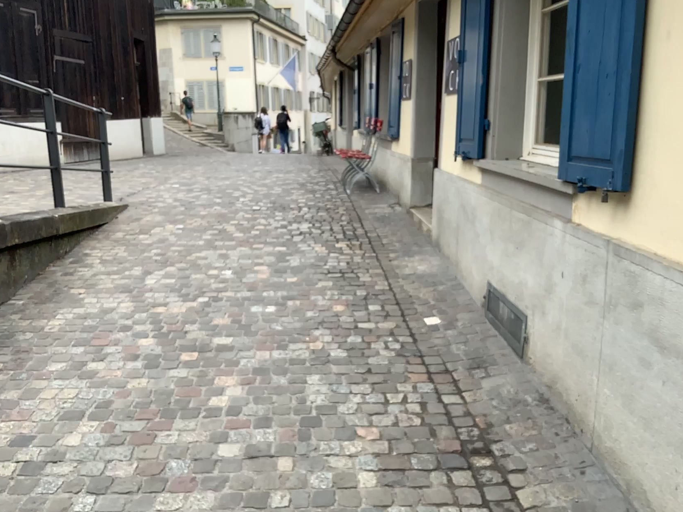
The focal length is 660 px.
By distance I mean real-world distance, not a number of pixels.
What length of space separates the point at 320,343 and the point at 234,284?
3.96 feet

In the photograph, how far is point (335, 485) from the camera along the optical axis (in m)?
2.38

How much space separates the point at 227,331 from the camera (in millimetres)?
3804

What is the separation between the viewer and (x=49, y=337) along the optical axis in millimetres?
3690

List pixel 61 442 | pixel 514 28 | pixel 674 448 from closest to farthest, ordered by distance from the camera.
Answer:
1. pixel 674 448
2. pixel 61 442
3. pixel 514 28

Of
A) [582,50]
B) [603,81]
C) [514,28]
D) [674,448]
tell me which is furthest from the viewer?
[514,28]

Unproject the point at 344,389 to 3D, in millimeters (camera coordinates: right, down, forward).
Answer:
(17, 634, 3111)

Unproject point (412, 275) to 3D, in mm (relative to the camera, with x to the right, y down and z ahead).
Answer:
(529, 147, 4879)

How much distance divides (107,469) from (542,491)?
1.60 meters

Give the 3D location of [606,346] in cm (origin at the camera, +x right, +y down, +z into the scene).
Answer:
(95, 32, 235)

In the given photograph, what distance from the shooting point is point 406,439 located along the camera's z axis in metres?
2.69

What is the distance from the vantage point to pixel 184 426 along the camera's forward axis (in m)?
2.78

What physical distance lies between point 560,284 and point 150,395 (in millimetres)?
1897

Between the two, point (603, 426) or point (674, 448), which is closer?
point (674, 448)

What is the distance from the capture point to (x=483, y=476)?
2429 mm

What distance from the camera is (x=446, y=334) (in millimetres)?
3750

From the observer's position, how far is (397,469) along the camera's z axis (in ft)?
8.14

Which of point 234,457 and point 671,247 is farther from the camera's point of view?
point 234,457

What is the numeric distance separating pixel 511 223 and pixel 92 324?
2.46 meters

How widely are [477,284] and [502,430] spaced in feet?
5.01

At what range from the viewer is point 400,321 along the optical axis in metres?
3.97

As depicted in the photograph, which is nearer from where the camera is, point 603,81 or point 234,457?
point 603,81

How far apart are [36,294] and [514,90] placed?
131 inches
